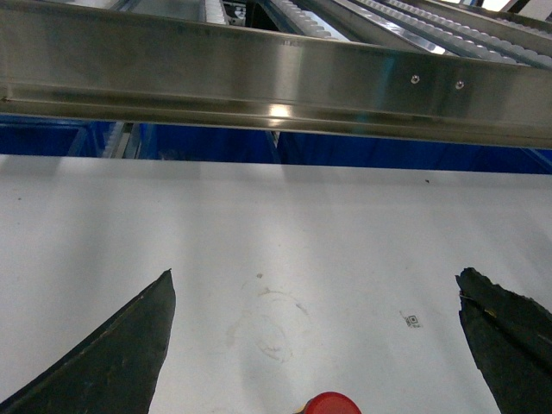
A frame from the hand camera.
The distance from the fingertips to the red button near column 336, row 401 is 14.6 cm.
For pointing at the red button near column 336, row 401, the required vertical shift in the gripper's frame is down.
